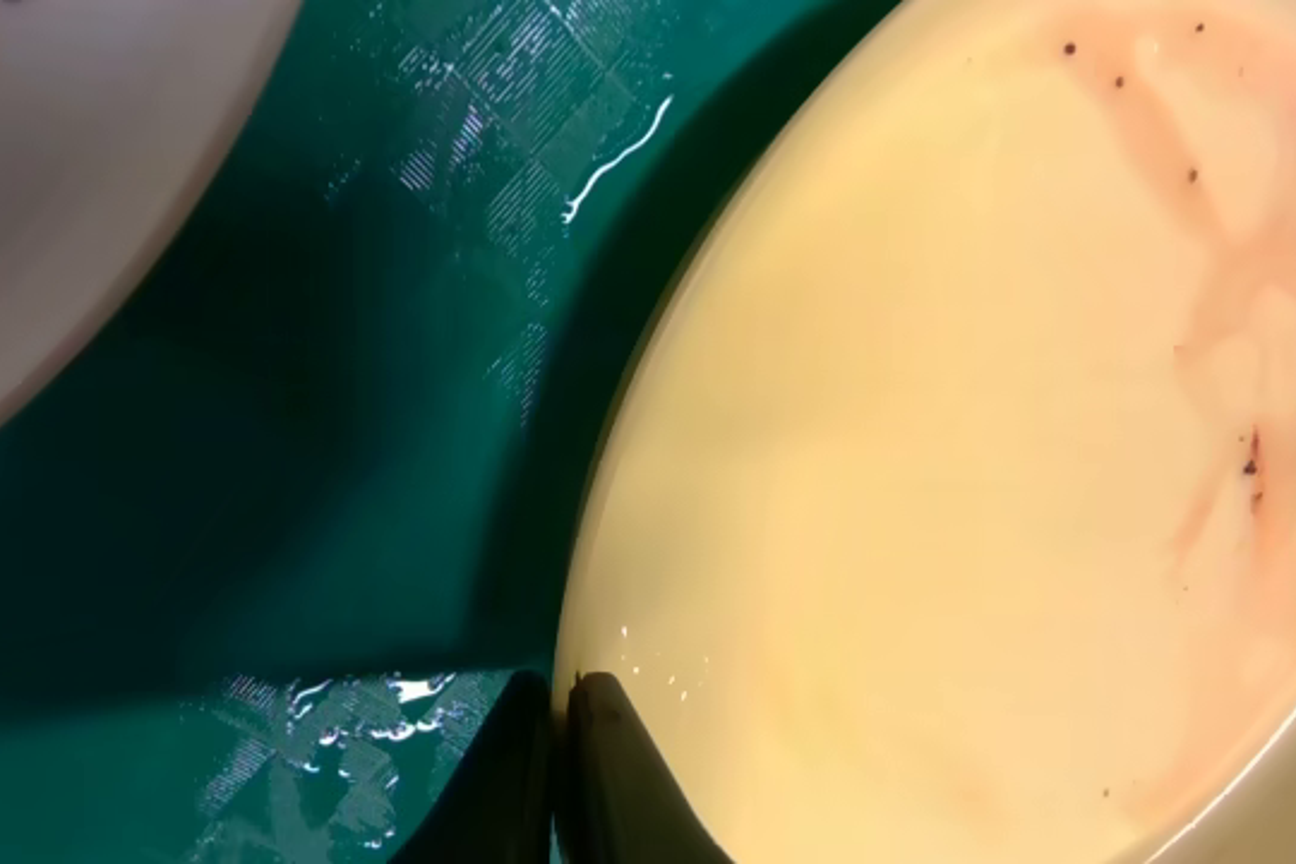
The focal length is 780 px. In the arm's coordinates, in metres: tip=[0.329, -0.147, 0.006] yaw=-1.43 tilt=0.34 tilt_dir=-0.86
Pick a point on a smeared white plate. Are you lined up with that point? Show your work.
Smeared white plate: at (1, 176)
Where the gripper would land: (535, 668)
Gap right in the picture ~ -0.051 m
Gap up in the picture ~ 0.062 m
Picture right, in the arm's axes = (cos(yaw), sin(yaw)) = (cos(-1.43), sin(-1.43)) = (0.140, -0.990)
Picture up, in the arm's axes = (-sin(yaw), cos(yaw)) = (0.990, 0.140)
Move = gap right * picture right + gap up * picture up = -0.051 * (0.140, -0.990) + 0.062 * (0.990, 0.140) = (0.054, 0.059) m
New position = tip + move = (0.329, -0.147) + (0.054, 0.059) = (0.383, -0.088) m
Length of the move = sqrt(0.054**2 + 0.059**2) = 0.080 m
Lined up (within 0.02 m)? 0.080 >= 0.02, so no
